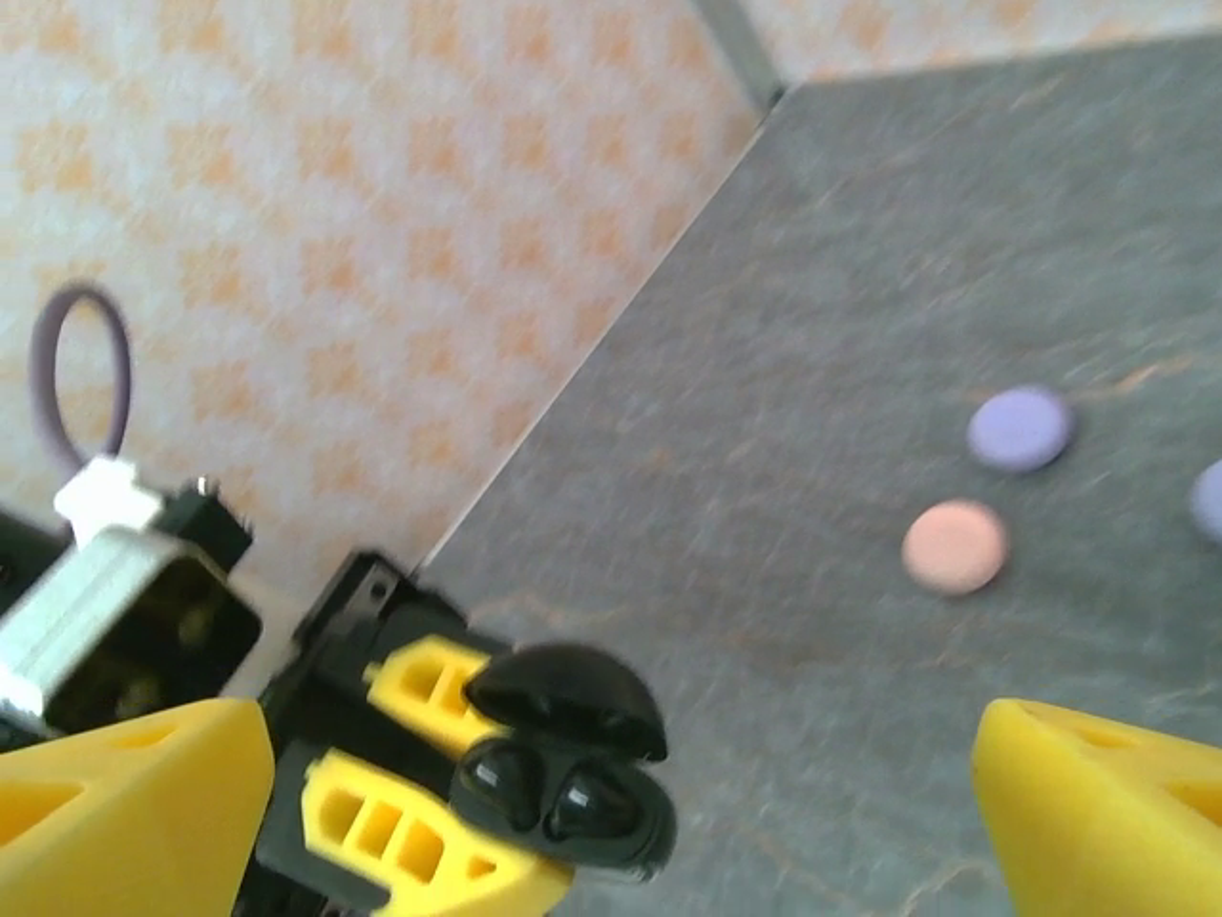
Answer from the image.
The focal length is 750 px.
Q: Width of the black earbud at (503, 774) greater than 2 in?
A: no
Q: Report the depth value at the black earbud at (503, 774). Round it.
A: around 15 cm
